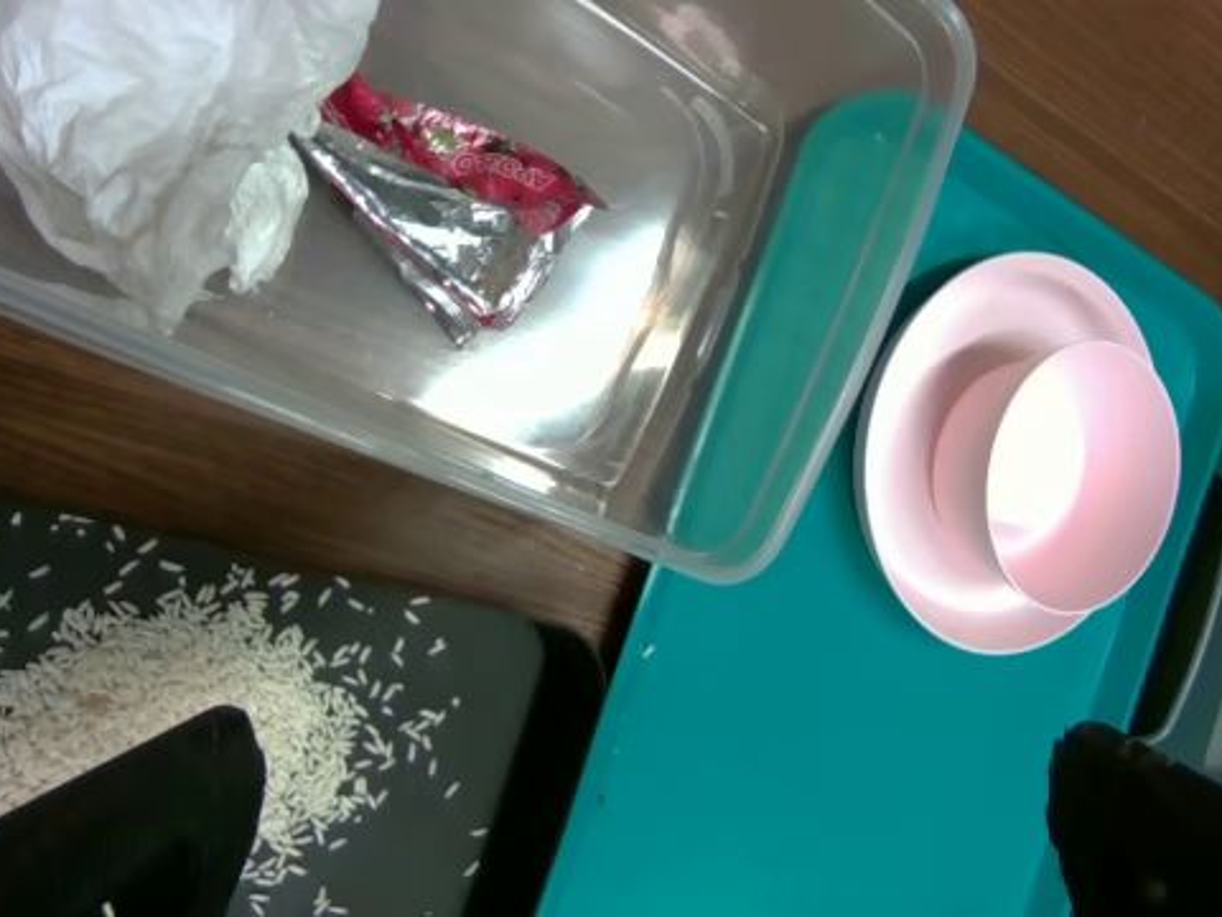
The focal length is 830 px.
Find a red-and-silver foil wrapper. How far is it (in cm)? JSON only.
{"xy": [472, 212], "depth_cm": 26.7}
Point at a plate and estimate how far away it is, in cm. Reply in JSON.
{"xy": [1027, 304], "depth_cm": 38.5}
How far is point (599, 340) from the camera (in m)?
0.317
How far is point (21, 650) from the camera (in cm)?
25.2
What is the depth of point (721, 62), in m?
0.323
